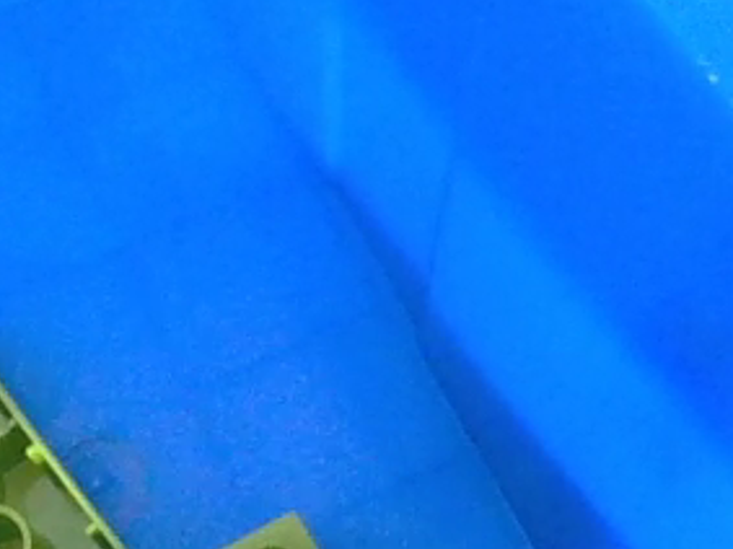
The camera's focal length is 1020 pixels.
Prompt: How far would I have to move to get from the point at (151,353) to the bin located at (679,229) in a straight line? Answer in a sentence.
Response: The distance separating the point at (151,353) and the bin located at (679,229) is roughly 11.3 cm.

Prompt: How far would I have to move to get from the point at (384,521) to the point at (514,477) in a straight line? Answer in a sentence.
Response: The distance separating the point at (384,521) and the point at (514,477) is roughly 2.4 cm.

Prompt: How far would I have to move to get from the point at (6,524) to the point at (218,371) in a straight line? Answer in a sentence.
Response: The distance separating the point at (6,524) and the point at (218,371) is roughly 4.5 cm.

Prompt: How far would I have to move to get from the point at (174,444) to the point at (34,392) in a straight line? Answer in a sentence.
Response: The distance separating the point at (174,444) and the point at (34,392) is roughly 2.7 cm.

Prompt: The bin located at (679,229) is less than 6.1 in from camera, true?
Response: yes

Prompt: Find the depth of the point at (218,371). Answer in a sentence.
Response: The point at (218,371) lies at roughly 18.3 cm from the camera.

